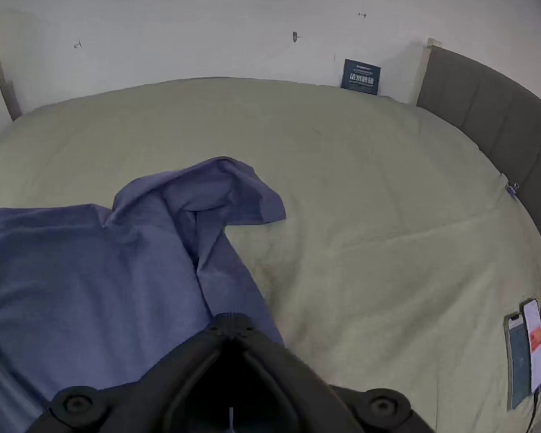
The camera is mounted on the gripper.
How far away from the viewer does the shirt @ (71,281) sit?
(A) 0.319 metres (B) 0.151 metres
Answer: B
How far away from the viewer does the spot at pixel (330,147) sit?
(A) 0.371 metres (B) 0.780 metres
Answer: A
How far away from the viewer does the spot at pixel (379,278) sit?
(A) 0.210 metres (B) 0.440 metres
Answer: A
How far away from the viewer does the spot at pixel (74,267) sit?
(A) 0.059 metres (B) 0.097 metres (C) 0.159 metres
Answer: C
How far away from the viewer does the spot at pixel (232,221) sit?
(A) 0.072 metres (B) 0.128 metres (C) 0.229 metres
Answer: C
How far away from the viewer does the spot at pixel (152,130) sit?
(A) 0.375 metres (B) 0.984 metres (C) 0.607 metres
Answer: A
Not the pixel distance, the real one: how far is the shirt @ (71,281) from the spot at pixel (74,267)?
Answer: 0.016 metres
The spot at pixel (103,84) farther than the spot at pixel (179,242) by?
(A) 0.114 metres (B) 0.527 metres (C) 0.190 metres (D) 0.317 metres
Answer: B
